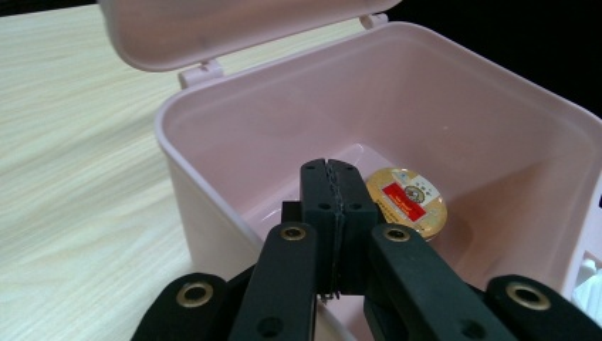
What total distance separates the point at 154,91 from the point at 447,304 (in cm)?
34.6

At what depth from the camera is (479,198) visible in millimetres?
261

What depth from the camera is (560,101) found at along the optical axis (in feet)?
0.640

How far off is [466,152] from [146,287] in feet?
0.854

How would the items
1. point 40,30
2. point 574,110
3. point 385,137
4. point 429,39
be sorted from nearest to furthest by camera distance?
point 574,110, point 429,39, point 385,137, point 40,30

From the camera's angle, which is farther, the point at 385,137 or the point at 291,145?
the point at 385,137

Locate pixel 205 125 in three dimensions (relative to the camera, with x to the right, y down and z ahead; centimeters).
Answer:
(-5.3, -2.5, 17.1)

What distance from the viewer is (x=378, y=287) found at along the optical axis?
0.073m

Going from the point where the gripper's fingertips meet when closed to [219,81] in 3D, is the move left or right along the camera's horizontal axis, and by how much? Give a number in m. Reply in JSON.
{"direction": "left", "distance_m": 0.052}

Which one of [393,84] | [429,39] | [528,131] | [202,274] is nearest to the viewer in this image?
[202,274]

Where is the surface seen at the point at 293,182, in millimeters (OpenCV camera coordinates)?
(-7, 10, 272)

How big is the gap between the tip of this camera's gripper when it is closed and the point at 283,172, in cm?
15.0

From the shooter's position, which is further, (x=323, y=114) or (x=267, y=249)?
(x=323, y=114)

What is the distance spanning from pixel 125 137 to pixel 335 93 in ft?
0.632

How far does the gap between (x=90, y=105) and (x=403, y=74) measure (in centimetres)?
29.4

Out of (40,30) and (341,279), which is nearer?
(341,279)

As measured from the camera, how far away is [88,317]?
183 mm

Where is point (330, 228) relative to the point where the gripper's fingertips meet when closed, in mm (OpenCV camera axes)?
(-2, 8, -31)

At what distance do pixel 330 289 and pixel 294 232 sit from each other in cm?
2.3

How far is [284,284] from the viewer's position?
0.189 feet

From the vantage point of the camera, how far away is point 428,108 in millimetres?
261

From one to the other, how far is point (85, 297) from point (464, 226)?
29.1 centimetres

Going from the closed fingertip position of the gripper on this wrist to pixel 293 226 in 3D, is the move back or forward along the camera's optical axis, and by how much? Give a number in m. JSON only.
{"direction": "back", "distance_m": 0.038}

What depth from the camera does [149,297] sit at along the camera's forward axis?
19.6cm

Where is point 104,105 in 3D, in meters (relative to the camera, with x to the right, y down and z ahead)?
(-0.193, -0.064, 0.300)

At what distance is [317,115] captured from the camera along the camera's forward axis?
0.820 feet

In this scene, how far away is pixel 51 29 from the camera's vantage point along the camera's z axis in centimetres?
37.0
